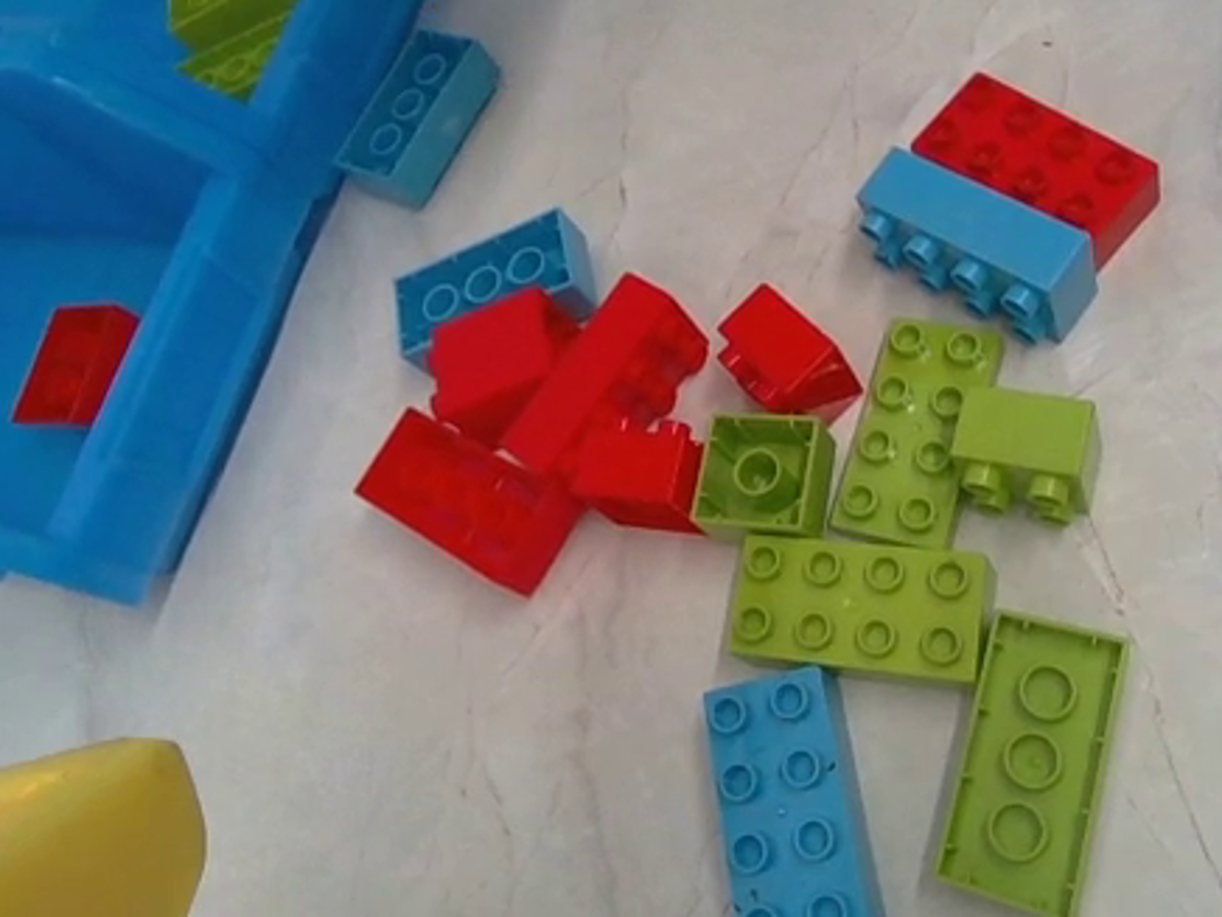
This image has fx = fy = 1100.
> Working up from the photo's lower edge, would the green brick at pixel x=1049, y=685 be met later than the green lego at pixel x=1030, y=447?
no
> Assuming x increases rightward, does the green lego at pixel x=1030, y=447 have a smaller x-coordinate than the image's centre pixel?
no
> If you nudge a selection box from the blue brick at pixel x=783, y=755 to the green lego at pixel x=1030, y=447 on this image using arrow keys, do you press left or right?
right
> With pixel x increasing to the right, is the green brick at pixel x=1049, y=685's x-coordinate minus the image centre's x positive or negative?
positive
> On the horizontal interval spanning the centers of the blue brick at pixel x=783, y=755 and the green brick at pixel x=1049, y=685, which end, left or right, is the blue brick at pixel x=783, y=755 at?
left
> If you swept your eyes down from the top edge of the picture, which of the green lego at pixel x=1030, y=447 or the green brick at pixel x=1049, y=685 would you come to first?
the green lego
